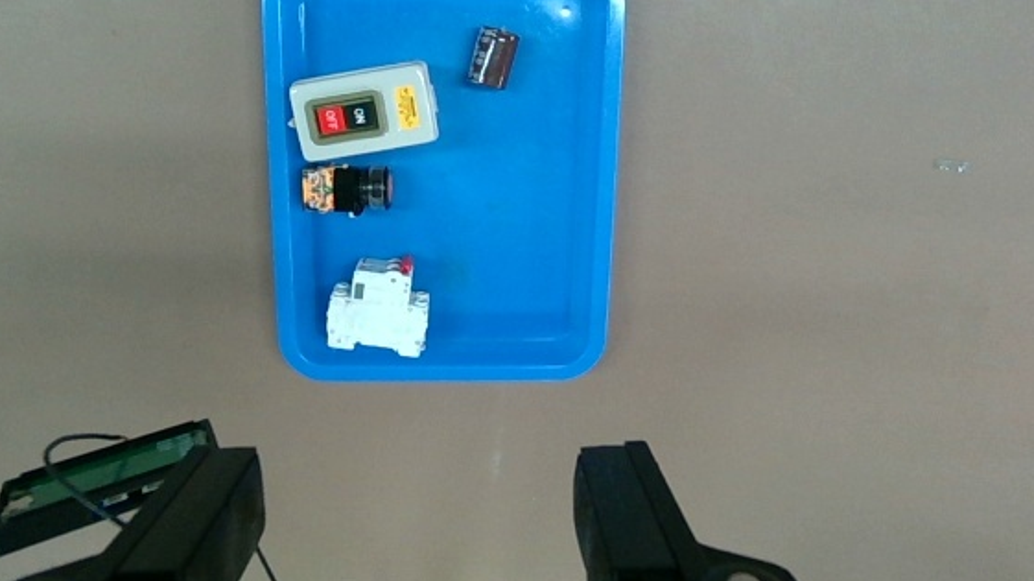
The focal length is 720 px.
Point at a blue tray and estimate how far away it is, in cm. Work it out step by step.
Location: (502, 213)
Opposite edges: (270, 166), (616, 166)
Size in pixels = 616 - 270 = 346 px
True size ~ 26.3 cm
Depth = focal length * true size / size in pixels = 720 * 26.3 / 346 = 54.7 cm
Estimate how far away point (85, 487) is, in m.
0.378
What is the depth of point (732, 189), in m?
0.583
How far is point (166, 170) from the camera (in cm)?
56.6
